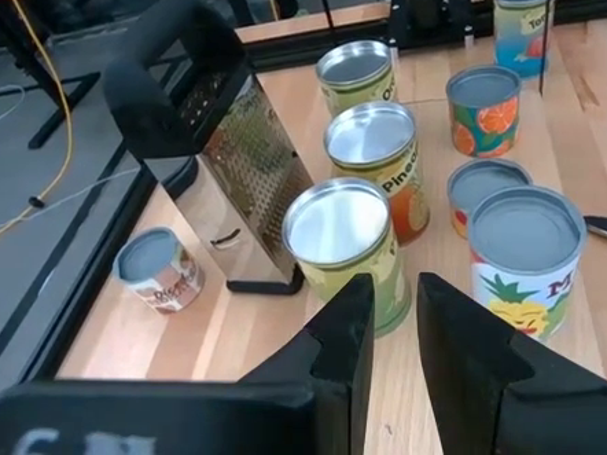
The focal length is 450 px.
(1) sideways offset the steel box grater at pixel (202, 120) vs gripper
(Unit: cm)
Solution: 11.3 centimeters left
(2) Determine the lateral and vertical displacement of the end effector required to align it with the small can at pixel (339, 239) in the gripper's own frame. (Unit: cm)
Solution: 1.7 centimeters left, then 5.1 centimeters down
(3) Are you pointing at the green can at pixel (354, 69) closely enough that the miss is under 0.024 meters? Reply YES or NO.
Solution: NO
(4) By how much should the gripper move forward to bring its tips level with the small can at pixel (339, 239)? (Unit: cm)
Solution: 14.7 centimeters
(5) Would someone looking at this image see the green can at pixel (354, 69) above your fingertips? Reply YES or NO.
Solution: YES
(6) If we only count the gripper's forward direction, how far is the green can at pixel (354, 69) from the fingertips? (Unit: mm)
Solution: 310 millimeters
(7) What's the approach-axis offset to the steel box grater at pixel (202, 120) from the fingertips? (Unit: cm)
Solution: 21.1 centimeters
